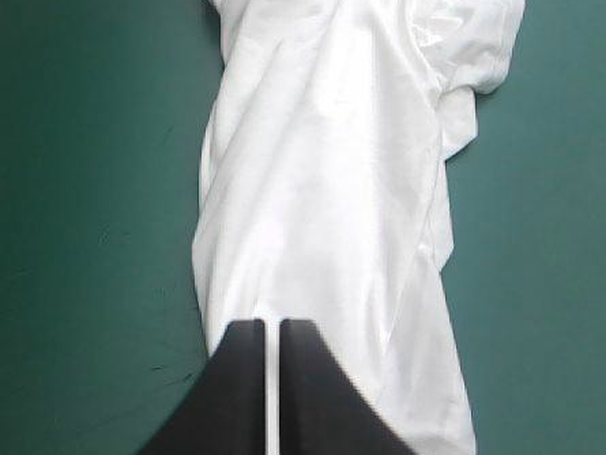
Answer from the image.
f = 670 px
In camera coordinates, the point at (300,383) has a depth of 95mm.
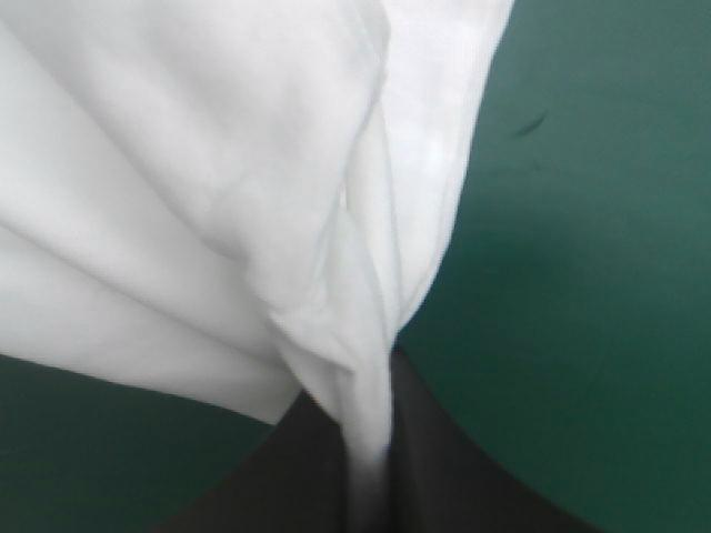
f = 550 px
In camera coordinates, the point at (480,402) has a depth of 157mm.
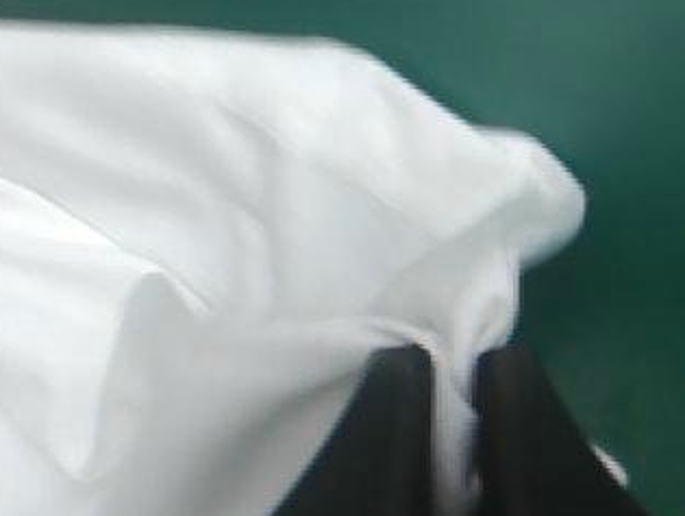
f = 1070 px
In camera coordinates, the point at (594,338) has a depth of 197mm.
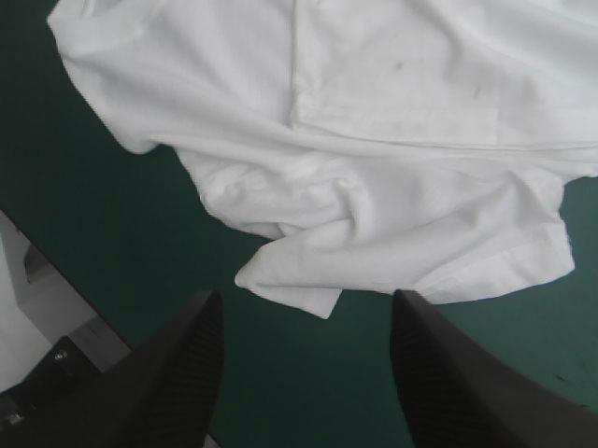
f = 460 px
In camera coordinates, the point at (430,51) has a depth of 278mm.
